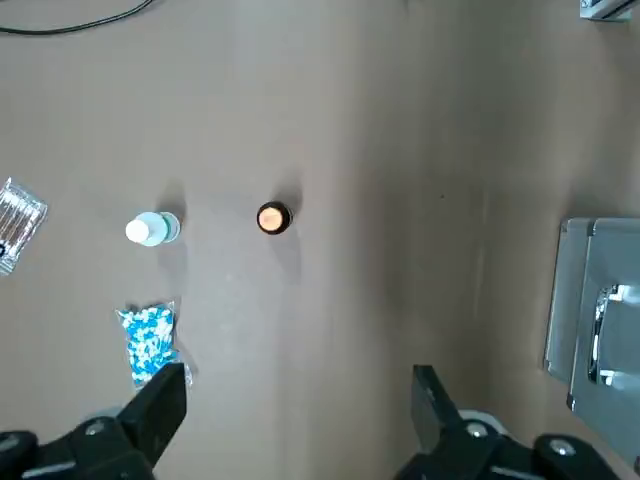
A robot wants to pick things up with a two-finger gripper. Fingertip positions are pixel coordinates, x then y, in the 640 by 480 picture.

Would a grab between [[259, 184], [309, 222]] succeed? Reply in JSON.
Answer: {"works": false, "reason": "slips"}

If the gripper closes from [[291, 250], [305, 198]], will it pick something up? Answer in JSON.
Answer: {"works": false, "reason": "misses"}

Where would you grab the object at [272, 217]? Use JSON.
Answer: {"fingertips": [[268, 198], [280, 240]]}

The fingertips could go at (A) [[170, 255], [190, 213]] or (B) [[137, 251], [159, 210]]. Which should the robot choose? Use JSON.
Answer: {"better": "B", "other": "misses"}

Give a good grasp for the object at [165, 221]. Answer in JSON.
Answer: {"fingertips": [[136, 202], [160, 254]]}

